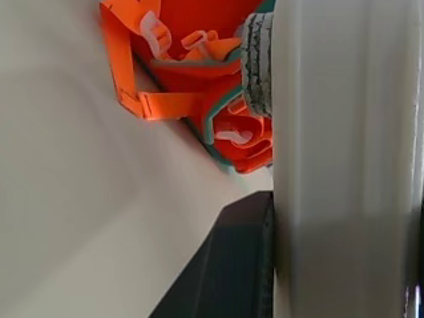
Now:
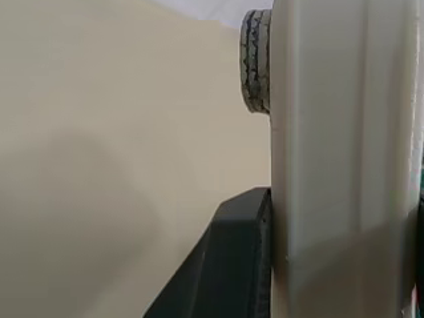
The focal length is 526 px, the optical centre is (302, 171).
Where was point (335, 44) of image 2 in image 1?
moved
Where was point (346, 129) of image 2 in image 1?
moved
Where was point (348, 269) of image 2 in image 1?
moved
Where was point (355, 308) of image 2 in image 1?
moved
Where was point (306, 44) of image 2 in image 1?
moved
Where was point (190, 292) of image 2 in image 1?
on the gripper
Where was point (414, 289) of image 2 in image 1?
on the gripper
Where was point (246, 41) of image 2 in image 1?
on the gripper
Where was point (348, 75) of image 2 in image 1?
moved
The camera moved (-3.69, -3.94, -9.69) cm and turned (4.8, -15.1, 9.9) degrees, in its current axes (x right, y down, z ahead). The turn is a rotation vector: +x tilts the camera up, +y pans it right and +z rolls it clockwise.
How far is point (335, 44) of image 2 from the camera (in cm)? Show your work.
Match in image 1: it moved, so can't triangulate
Depth by eye ≈ 8.3 cm
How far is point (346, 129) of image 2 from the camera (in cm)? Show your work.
Match in image 1: it moved, so can't triangulate
Depth by eye ≈ 8.3 cm
